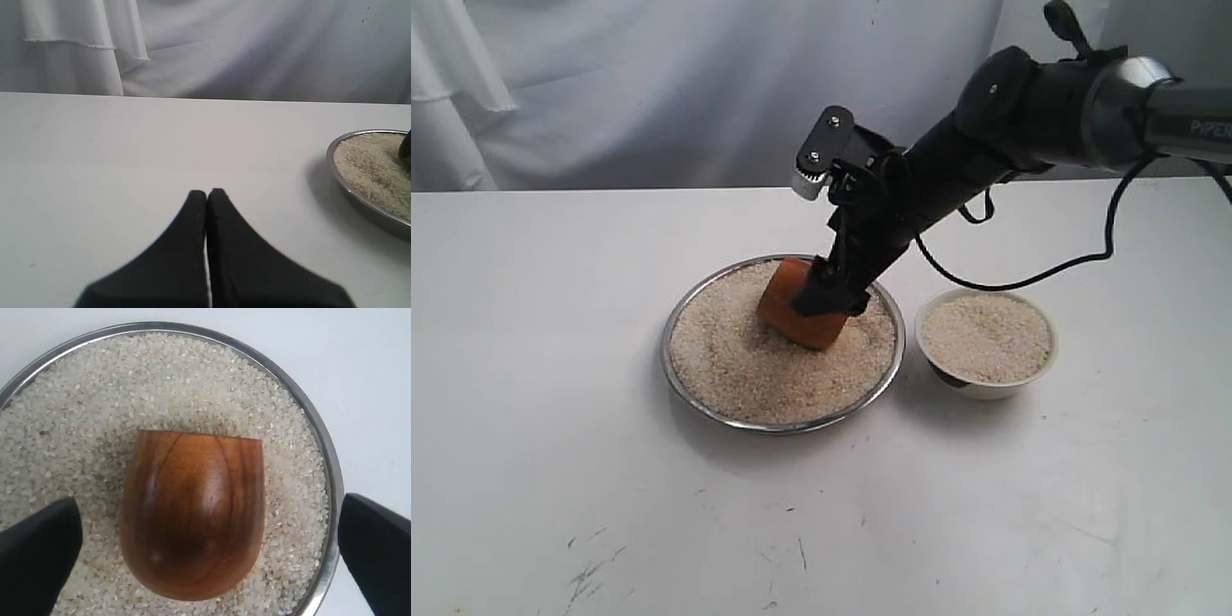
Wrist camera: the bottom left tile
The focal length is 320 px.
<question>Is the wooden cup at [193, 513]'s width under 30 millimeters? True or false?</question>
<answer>false</answer>
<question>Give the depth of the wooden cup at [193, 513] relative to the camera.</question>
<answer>Maybe 13.0 centimeters.</answer>
